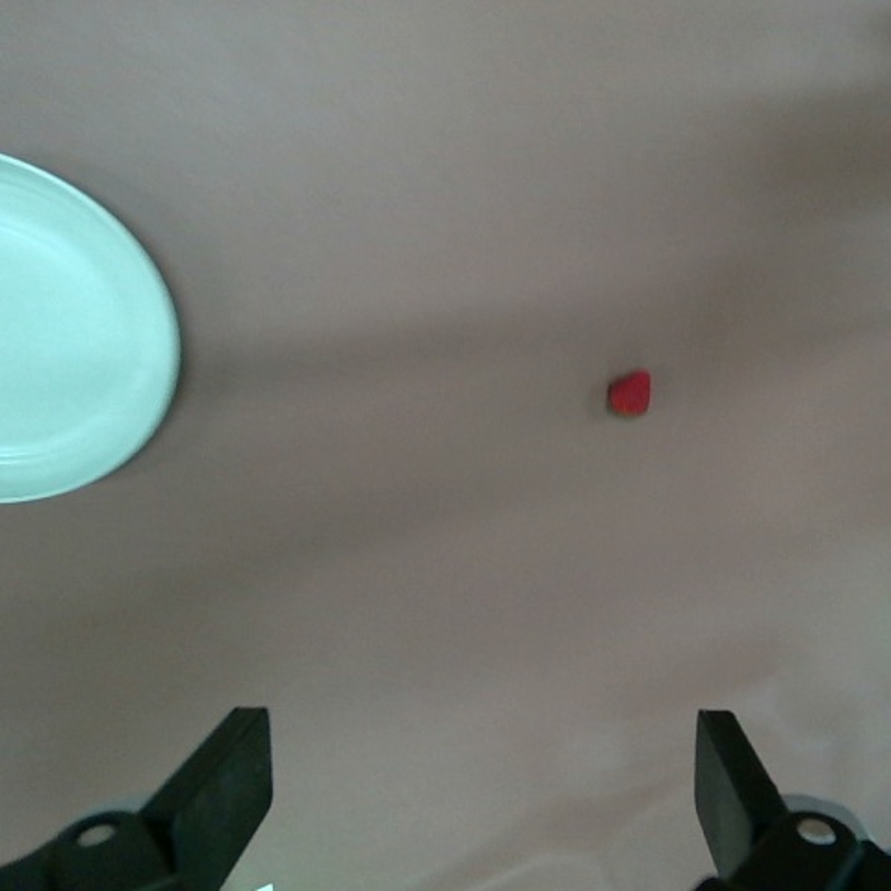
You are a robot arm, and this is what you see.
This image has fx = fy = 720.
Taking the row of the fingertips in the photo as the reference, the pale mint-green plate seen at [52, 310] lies above it.
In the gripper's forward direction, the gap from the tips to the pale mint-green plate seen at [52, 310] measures 26.8 centimetres.
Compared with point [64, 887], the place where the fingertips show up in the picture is higher.
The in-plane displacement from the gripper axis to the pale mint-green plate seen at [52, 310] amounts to 27.2 centimetres to the left and 12.3 centimetres up.
